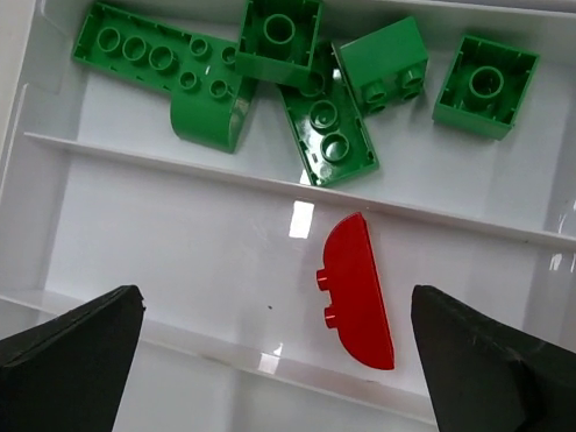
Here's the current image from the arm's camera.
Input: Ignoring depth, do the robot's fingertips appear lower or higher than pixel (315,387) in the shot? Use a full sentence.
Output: In the shot, the robot's fingertips appear higher than pixel (315,387).
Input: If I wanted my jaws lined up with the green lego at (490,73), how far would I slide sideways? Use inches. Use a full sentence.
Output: In the left-right direction, the green lego at (490,73) is displaced from the claw by 3.5 inches to the right.
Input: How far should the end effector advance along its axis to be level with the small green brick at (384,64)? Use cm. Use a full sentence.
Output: The forward distance from the fingertips along the gripper's axis to the small green brick at (384,64) is 9.0 centimetres.
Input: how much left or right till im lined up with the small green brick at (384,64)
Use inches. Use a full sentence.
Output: The lateral offset of the small green brick at (384,64) from the gripper fingertips is 1.7 inches to the right.
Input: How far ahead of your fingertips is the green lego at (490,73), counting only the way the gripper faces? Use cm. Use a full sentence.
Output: Projected onto the approach axis, the distance from the fingertips to the green lego at (490,73) comes to 8.9 centimetres.
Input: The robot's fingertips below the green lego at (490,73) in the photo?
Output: Yes.
